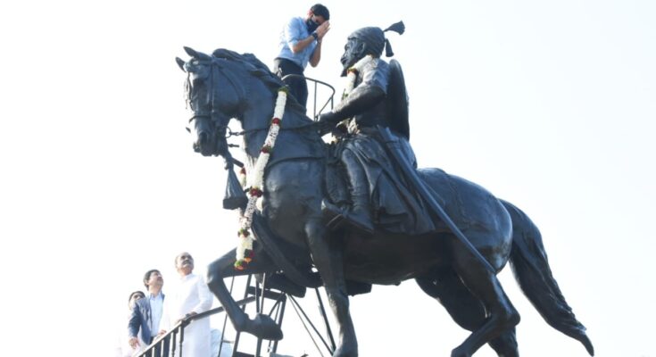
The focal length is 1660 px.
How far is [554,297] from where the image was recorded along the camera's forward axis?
1828 centimetres

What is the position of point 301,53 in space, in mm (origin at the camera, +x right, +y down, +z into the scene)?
(-312, -1452, 19406)

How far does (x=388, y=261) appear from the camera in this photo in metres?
17.3

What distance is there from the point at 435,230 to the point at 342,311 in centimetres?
137

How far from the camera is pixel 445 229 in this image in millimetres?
17312

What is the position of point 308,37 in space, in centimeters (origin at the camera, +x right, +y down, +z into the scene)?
(-23, -164, 1934)

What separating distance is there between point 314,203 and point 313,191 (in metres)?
0.13

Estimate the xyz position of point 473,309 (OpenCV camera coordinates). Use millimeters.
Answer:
(1597, 1435, 18266)

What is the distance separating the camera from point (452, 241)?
57.2ft

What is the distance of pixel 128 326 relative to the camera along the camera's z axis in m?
19.2

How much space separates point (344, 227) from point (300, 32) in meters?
3.39

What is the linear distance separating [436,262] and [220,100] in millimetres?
2868

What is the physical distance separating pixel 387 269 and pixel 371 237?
1.74 ft

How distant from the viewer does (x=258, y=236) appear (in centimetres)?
1692

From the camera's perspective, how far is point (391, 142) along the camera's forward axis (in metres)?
17.5

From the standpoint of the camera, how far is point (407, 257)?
57.1 ft

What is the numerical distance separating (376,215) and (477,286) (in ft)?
4.54

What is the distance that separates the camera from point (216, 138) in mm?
17250
